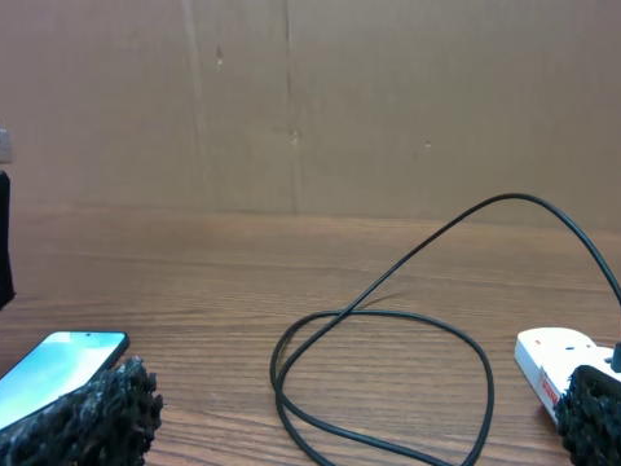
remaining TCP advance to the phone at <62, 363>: 195 millimetres
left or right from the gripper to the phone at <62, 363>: left
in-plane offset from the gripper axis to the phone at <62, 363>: 252 millimetres left; 171 millimetres down
